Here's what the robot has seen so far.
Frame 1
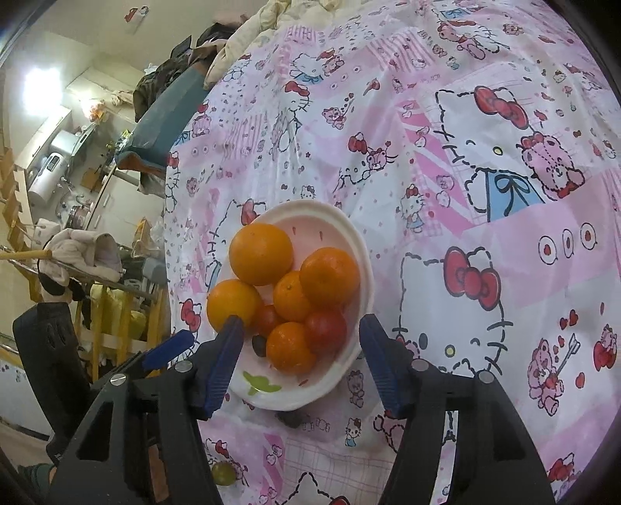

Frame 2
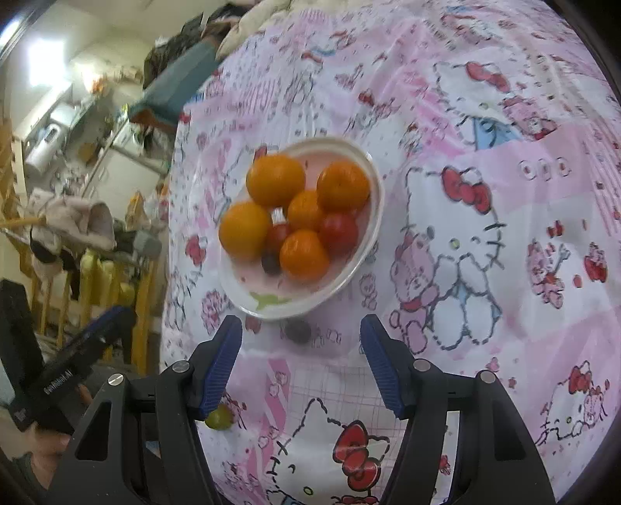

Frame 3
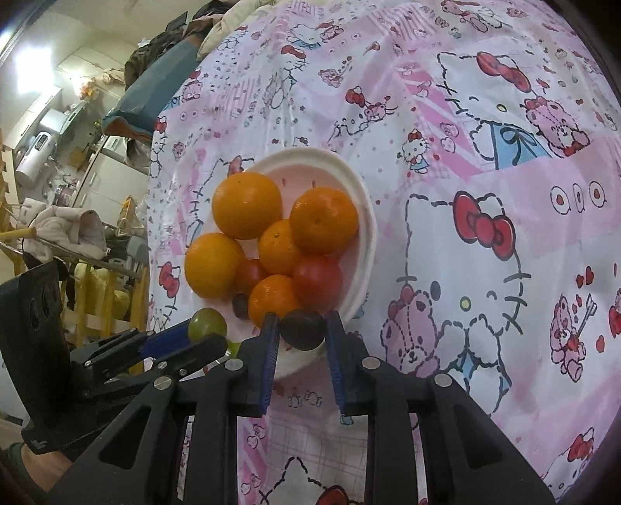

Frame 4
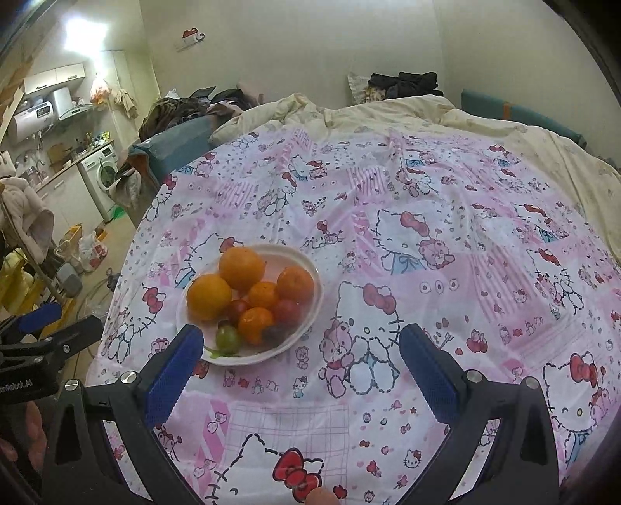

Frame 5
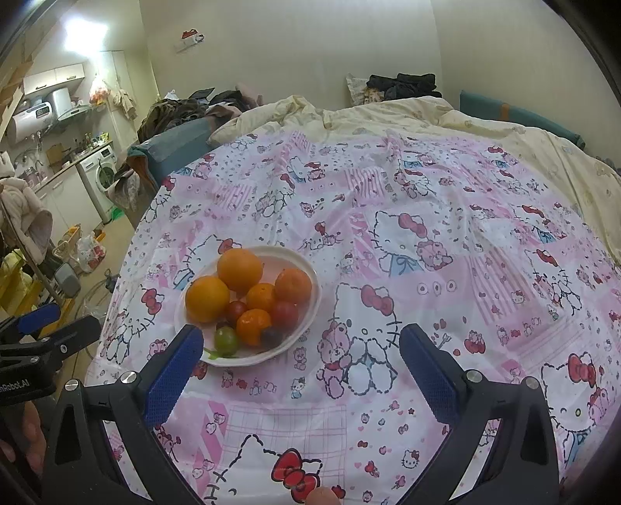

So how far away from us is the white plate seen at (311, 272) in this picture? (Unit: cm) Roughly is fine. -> ~31 centimeters
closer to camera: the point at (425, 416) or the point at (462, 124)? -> the point at (425, 416)
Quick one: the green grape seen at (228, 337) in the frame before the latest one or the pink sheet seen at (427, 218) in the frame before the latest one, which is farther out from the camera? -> the pink sheet
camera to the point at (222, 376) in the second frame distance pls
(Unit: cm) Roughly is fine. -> ~9 centimeters
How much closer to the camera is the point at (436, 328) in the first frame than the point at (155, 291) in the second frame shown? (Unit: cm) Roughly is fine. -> 120 centimeters
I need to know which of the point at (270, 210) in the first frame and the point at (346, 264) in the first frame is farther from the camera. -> the point at (270, 210) in the first frame
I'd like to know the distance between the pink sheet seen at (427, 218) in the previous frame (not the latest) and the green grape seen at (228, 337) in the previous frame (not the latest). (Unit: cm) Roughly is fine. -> ~34 centimeters
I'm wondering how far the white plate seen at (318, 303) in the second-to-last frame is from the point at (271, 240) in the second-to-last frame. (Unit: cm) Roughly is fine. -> ~16 centimeters
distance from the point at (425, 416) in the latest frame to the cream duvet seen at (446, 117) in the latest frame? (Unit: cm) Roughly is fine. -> ~125 centimeters
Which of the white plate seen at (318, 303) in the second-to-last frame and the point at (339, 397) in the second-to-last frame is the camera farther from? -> the white plate seen at (318, 303) in the second-to-last frame
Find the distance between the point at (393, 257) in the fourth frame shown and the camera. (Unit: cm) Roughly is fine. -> ~32 centimeters
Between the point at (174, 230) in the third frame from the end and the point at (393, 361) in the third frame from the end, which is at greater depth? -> the point at (174, 230) in the third frame from the end
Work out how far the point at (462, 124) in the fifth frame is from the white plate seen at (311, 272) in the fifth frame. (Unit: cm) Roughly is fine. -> ~104 centimeters
